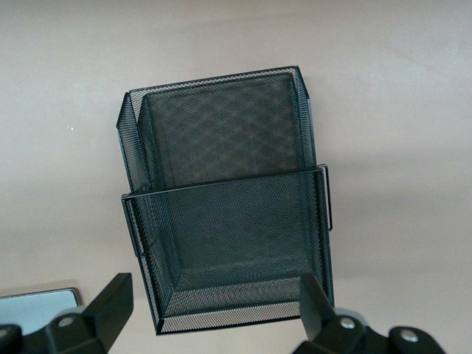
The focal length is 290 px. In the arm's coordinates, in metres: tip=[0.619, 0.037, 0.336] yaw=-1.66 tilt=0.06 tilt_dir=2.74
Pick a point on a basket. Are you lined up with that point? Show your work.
Basket: pixel (225, 204)
Where the gripper would land: (233, 178)
Error right in the image ≈ -0.014 m
Error up in the image ≈ -0.044 m
Image right, in the arm's axes = (cos(yaw), sin(yaw)) = (cos(-1.66), sin(-1.66)) = (-0.089, -0.996)
Image up, in the arm's axes = (-sin(yaw), cos(yaw)) = (0.996, -0.089)
Move = error right × image right + error up × image up = -0.014 × (-0.089, -0.996) + (-0.044) × (0.996, -0.089) = (-0.043, 0.018) m
New position = tip + move = (0.619, 0.037) + (-0.043, 0.018) = (0.576, 0.055) m
Distance to move = √((-0.043)² + 0.018²) = 0.047 m
Lined up (within 0.02 m)? 0.047 ≥ 0.02, so no
